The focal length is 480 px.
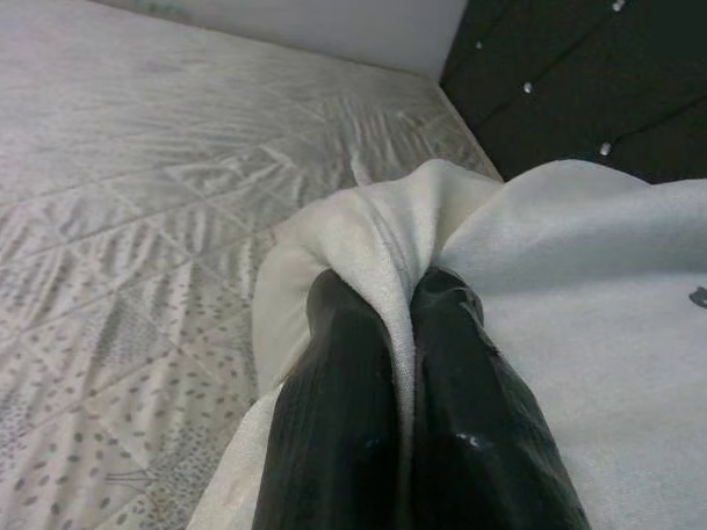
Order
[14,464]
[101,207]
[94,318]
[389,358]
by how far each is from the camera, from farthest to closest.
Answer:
[101,207] > [94,318] > [14,464] > [389,358]

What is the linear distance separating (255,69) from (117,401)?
87.8 centimetres

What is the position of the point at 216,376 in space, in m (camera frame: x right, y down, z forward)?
(-0.137, 0.111, 0.473)

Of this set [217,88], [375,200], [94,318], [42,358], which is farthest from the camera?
[217,88]

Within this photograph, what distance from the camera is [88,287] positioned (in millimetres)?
513

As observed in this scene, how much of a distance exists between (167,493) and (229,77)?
87.6cm

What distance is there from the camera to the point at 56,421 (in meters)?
0.401

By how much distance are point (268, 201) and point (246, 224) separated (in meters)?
0.075

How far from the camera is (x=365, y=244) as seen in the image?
0.289ft

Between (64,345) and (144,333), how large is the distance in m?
0.071

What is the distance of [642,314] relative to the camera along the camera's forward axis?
11.3 centimetres

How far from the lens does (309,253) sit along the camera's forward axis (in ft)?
0.361

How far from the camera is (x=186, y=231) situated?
2.041ft

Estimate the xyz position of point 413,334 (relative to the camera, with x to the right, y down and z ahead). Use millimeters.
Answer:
(9, 11, 74)

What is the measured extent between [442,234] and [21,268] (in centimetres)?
55.5

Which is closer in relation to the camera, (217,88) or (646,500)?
(646,500)

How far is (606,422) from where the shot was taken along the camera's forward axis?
0.088 m

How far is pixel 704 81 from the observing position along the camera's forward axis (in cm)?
60.9

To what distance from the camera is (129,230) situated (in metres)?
0.595

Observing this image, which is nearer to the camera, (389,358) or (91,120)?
(389,358)

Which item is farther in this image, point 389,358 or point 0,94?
point 0,94

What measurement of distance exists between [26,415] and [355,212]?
43.0 centimetres

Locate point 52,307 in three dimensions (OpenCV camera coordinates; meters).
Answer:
(-0.306, 0.044, 0.482)
